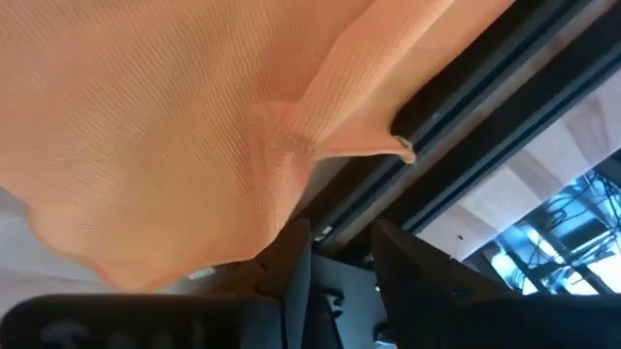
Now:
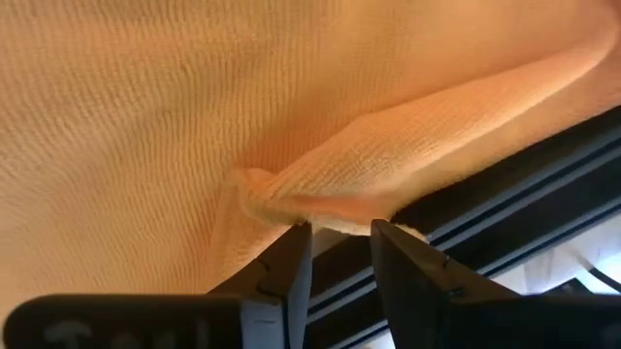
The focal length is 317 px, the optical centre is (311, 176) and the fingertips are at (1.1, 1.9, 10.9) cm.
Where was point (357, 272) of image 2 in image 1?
[379, 165]
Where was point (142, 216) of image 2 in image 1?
[196, 150]
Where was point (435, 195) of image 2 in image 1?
[432, 80]
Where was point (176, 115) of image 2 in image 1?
[199, 56]
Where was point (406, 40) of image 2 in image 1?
out of view
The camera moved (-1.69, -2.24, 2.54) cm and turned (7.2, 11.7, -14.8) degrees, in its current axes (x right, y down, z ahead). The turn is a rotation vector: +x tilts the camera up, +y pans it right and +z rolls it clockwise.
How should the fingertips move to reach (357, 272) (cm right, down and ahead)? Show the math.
In image 1: (379, 165)
Lens distortion: small
With the camera's turn undone = (379, 165) rotated by (-7.2, -11.7, 14.8) degrees = (310, 214)
Disparity in y = 214 - 272 = -58 px
Pixels from centre = 214 - 176 = 38 px
Depth = (focal length * move down - pixels from centre * move ahead) / disparity = (317 * (-2.24) - 38 * 2.54) / (-58) = (-710.08 - 96.52) / (-58) = -806.6 / (-58) = 13.9 cm
Right of the camera = (x - centre x) * depth / focal length = (357 - 311) * 13.9 / 317 = 2.0 cm
Down from the camera = (y - centre y) * depth / focal length = (272 - 176) * 13.9 / 317 = 4.2 cm
From the fingertips = (right, down, depth) - fingertips = (2.0, 4.2, 13.9) - (1.1, 1.9, 10.9) = (0.9, 2.3, 3.0) cm
Would the fingertips close on that exact spot? no
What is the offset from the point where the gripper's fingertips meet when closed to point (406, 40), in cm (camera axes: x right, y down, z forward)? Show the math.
In image 1: out of view, so can't triangulate
Depth by eye ≈ 10.1 cm
Right of the camera = (x - centre x) * depth / focal length = (406 - 311) * 10.1 / 317 = 3.0 cm
Down from the camera = (y - centre y) * depth / focal length = (40 - 176) * 10.1 / 317 = -4.3 cm
From the fingertips = (right, down, depth) - fingertips = (3.0, -4.3, 10.1) - (1.1, 1.9, 10.9) = (1.9, -6.2, -0.8) cm
Would the fingertips close on that exact spot? no
